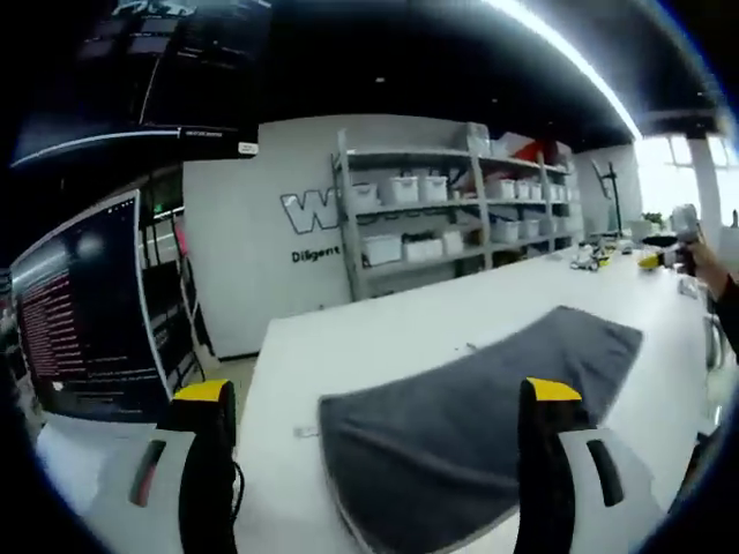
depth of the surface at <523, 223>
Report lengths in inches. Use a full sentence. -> The distance from the camera to the surface at <523, 223> is 121.0 in.
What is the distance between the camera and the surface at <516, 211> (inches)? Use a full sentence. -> The distance between the lens and the surface at <516, 211> is 143.5 in.
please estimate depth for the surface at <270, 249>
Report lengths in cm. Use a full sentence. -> The surface at <270, 249> has a depth from the camera of 244.6 cm.
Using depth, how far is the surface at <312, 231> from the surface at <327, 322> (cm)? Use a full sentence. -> Measured point to point, the surface at <312, 231> and the surface at <327, 322> are 192.0 cm apart.
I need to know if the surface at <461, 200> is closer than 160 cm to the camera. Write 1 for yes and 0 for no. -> 0
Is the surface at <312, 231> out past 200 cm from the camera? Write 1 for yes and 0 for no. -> 1
